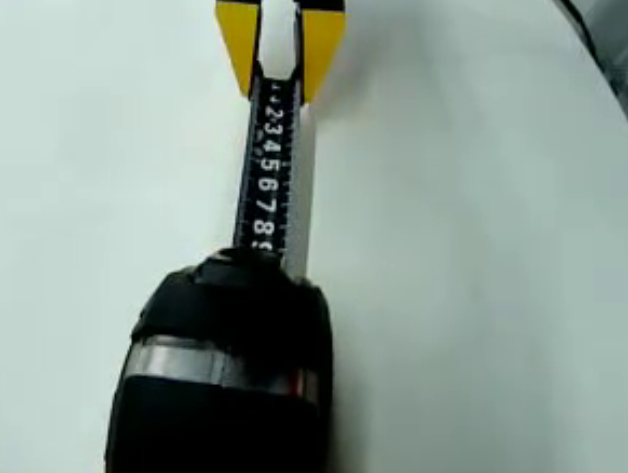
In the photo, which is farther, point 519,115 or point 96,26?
point 96,26

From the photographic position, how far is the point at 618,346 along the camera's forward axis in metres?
0.183

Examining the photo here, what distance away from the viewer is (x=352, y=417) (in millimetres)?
163

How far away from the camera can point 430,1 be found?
33.0 centimetres

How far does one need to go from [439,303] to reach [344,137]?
3.95 inches

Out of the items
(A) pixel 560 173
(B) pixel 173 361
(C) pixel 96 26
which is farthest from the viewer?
(C) pixel 96 26

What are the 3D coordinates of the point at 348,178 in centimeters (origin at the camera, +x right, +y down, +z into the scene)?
(1.7, -2.8, 22.3)

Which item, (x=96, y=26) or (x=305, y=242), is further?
(x=96, y=26)

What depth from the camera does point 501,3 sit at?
345 mm

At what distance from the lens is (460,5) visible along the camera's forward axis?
1.089 ft

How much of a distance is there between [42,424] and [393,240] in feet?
0.560

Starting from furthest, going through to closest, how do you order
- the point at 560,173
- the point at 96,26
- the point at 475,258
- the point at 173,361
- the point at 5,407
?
1. the point at 96,26
2. the point at 560,173
3. the point at 475,258
4. the point at 5,407
5. the point at 173,361

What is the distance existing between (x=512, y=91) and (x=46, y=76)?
1.032 ft

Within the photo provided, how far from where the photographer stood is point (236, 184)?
218 mm

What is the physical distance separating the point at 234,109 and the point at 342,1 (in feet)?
0.279

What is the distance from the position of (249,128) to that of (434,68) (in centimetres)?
13.6

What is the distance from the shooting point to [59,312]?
17.7cm

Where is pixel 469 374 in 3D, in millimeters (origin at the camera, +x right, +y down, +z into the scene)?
(65, 54, 174)

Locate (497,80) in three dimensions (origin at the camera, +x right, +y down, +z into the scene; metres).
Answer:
(0.125, -0.103, 0.277)

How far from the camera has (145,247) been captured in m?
0.197

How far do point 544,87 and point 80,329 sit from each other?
0.318 meters

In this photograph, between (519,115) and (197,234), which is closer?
(197,234)

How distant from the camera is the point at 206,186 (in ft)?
0.711
